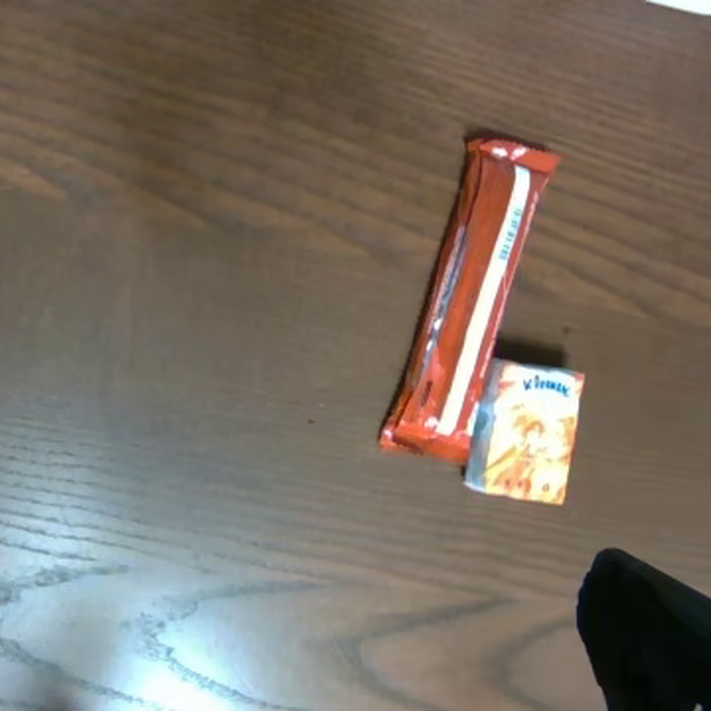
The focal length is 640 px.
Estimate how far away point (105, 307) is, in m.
0.328
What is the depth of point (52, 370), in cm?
32.4
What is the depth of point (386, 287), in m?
0.357
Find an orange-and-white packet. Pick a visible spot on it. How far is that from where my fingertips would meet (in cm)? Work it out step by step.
Where the fingertips would meet: pixel (263, 584), depth ~ 9.5 cm
Orange-and-white packet: pixel (510, 168), depth ~ 34.5 cm
Ahead = object depth - fingertip depth = 34.5 - 9.5 = 25.0 cm
Right of the fingertips ~ 13.1 cm
Down from the fingertips ~ -13.5 cm
Distance = sqrt(ahead**2 + right**2 + down**2) = sqrt(25.0**2 + 13.1**2 + (-13.5)**2) = 31.3 cm
